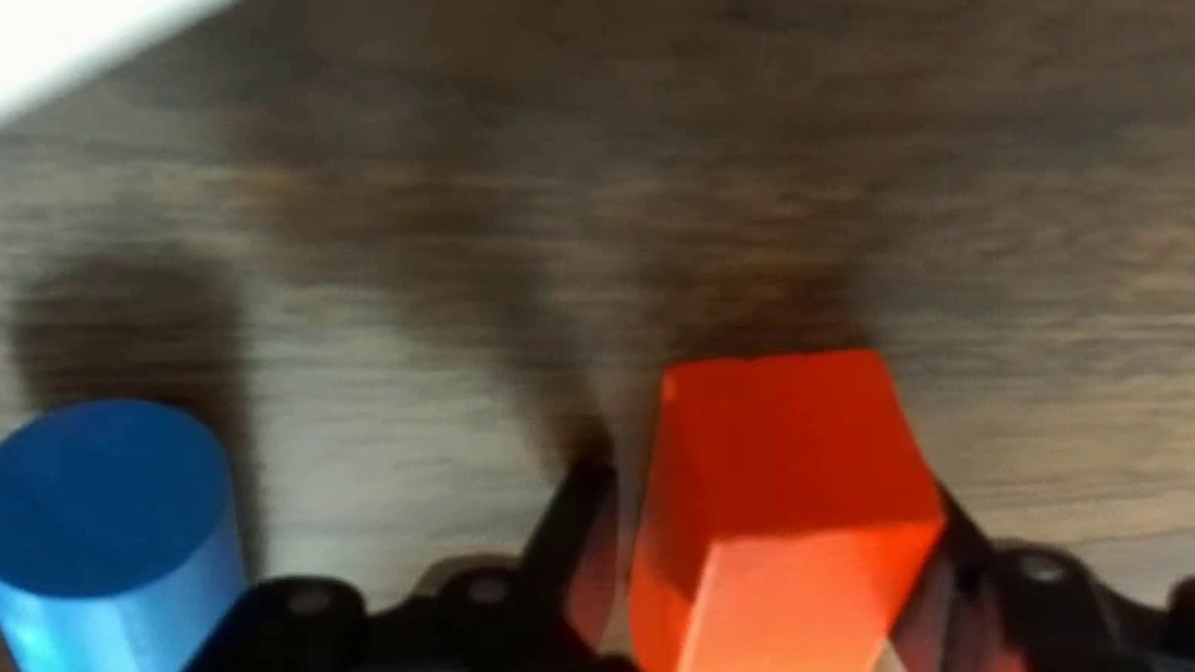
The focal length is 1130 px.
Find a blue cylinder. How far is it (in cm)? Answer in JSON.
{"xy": [106, 563], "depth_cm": 12.4}
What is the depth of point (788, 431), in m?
0.140
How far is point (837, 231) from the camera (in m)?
0.135
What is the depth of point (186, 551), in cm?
12.6
